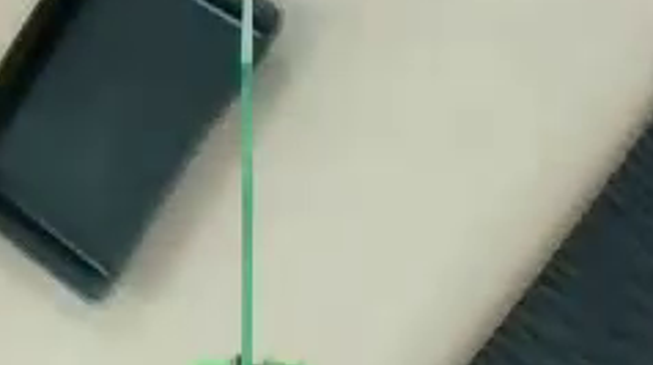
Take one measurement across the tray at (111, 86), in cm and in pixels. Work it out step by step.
Real size ~ 12.5 cm
Opposite edges: (13, 46), (187, 156)
Size in pixels = sqrt((187 - 13)**2 + (156 - 46)**2) = 206 px
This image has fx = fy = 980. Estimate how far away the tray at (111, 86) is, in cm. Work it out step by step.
Depth = focal length * real size / size in pixels = 980 * 12.5 / 206 = 59.5 cm
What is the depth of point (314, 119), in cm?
53.5
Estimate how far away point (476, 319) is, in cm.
48.6
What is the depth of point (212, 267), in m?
0.538
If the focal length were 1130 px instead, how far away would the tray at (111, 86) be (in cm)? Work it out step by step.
Depth = focal length * real size / size in pixels = 1130 * 12.5 / 206 = 68.6 cm
